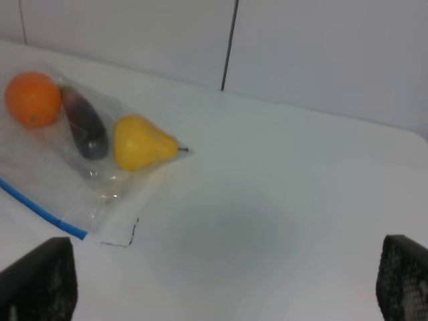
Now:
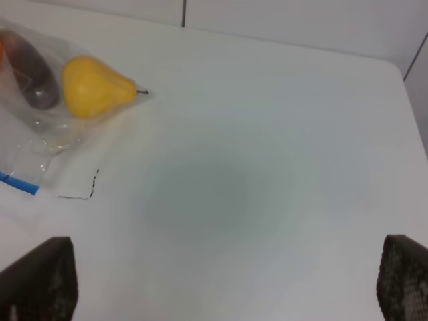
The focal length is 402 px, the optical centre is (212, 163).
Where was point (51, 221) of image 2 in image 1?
[95, 265]
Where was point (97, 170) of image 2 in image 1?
[138, 219]
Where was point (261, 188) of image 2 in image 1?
[290, 247]
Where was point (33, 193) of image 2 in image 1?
[82, 238]
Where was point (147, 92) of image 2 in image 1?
[187, 149]
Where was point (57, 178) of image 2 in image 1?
[102, 225]
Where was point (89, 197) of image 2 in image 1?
[128, 245]
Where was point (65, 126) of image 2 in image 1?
[114, 177]
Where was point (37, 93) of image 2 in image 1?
[90, 145]
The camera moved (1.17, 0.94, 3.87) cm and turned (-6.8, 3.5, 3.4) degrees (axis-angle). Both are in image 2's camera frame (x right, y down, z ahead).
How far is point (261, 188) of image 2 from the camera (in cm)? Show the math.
Match in image 1: (290, 247)
Lens distortion: small
Corrected for the turn = (290, 247) rotated by (6.8, -3.5, -3.4) degrees = (267, 194)
Parallax in x = 267 - 261 = 6 px, too small to triangulate
Estimated depth ≈ 48.6 cm
